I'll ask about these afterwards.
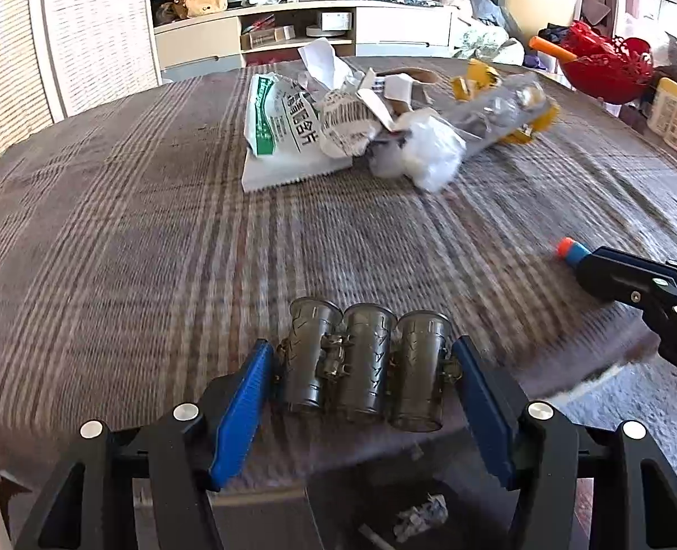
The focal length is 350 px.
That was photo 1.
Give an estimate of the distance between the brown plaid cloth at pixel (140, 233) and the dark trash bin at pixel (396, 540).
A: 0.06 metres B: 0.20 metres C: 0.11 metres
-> B
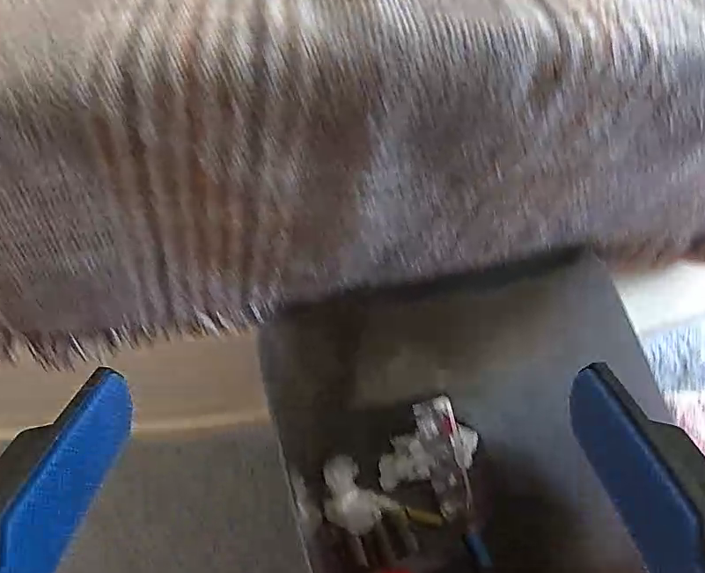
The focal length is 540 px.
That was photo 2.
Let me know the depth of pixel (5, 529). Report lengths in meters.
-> 0.06 metres
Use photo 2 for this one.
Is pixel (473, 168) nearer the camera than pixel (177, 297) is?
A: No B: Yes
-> B
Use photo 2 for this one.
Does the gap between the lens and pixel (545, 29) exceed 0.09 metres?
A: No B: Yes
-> B
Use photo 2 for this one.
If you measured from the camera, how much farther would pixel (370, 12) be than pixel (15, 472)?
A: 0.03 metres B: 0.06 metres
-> B
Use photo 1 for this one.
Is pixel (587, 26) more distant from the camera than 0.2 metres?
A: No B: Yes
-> B
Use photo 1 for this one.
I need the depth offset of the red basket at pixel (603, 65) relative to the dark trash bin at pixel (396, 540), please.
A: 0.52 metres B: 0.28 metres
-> B
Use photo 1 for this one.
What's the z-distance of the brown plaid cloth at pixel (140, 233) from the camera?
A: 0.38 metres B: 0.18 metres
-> B
